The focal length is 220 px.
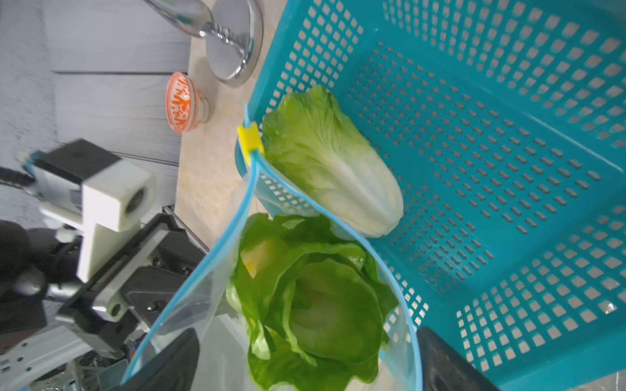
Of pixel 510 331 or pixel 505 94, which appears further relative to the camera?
pixel 505 94

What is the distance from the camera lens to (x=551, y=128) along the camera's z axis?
193mm

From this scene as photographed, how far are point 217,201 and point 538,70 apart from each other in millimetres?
535

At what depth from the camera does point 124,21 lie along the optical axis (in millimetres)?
446

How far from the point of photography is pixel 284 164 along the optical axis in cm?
23.8

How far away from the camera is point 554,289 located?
17.4cm

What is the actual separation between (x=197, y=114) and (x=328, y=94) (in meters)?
0.333

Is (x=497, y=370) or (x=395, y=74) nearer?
(x=497, y=370)

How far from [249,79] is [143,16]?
0.287m

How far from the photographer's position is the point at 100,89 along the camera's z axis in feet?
1.514

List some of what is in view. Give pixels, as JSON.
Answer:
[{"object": "yellow slider", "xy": [249, 139]}]

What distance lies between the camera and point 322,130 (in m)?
0.231

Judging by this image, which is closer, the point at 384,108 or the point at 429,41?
the point at 429,41

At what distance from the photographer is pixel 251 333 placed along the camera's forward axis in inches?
5.35

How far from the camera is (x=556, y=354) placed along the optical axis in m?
0.146

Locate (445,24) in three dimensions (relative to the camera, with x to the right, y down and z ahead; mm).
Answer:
(124, -153, 199)

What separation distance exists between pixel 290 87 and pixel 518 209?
26.9 centimetres

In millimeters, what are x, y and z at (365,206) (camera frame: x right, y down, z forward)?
(59, 1, 229)
